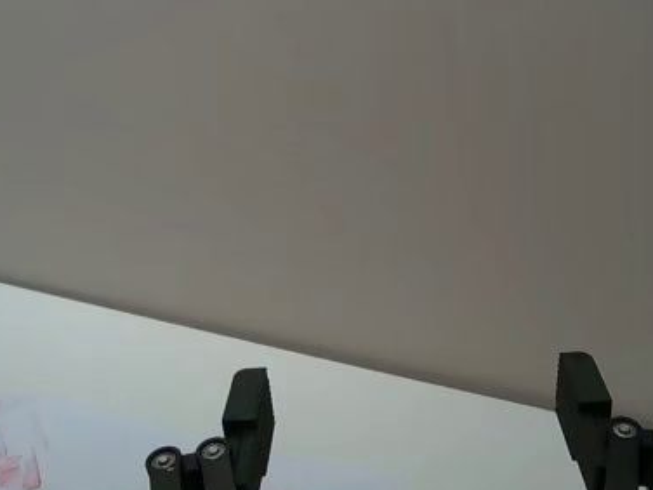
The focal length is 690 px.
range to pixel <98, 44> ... 48 cm
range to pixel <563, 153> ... 37 cm
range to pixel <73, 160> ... 54 cm
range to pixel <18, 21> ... 51 cm
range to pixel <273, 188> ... 47 cm
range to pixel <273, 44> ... 42 cm
